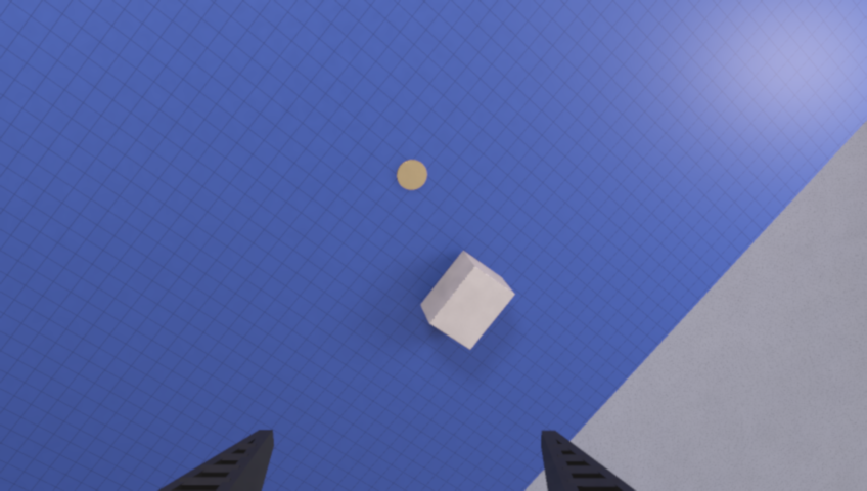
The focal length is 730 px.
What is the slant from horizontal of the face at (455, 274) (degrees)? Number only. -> 90
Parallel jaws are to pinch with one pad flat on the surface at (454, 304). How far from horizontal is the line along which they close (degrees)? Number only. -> 89
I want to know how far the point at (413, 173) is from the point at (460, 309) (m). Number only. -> 0.096
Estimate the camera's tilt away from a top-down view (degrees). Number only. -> 23
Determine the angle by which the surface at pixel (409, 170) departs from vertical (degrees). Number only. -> 90
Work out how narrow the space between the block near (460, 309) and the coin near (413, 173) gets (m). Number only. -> 0.057
